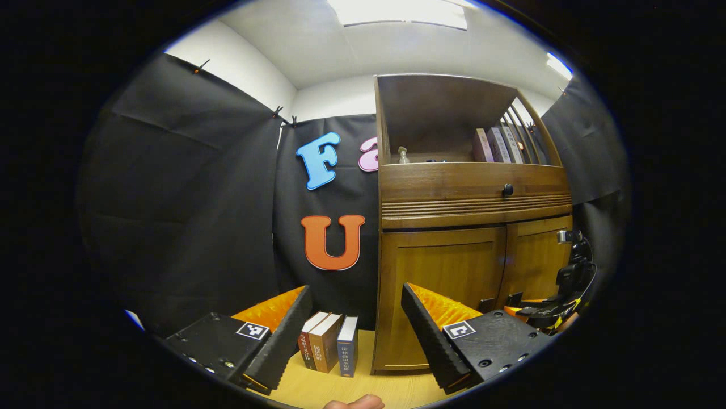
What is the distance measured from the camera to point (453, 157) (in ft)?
2.40

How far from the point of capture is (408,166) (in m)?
0.36

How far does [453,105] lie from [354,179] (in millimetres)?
599

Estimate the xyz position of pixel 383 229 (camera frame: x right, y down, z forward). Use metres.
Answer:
(0.041, 0.051, 0.344)

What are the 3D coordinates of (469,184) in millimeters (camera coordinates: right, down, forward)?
(222, -49, 326)

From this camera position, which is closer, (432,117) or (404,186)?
(404,186)

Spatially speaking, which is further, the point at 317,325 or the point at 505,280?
the point at 317,325

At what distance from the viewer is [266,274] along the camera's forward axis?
693 millimetres

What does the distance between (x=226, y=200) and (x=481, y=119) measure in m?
1.19

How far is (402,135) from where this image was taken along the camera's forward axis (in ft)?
2.55

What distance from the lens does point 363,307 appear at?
741 millimetres

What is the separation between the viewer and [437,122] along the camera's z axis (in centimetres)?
69.4

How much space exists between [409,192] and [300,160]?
75.8 centimetres

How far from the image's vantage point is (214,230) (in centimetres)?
52.3

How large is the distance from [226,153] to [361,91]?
1408mm

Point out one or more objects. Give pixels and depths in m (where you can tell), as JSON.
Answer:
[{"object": "bottle", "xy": [402, 154], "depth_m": 0.710}, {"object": "round knob", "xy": [507, 191], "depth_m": 0.295}, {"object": "wooden shoe cabinet", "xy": [471, 193], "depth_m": 0.321}, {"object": "light wooden floor", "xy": [351, 385]}]

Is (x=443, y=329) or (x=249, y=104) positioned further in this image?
(x=249, y=104)

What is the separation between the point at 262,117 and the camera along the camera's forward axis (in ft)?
2.59
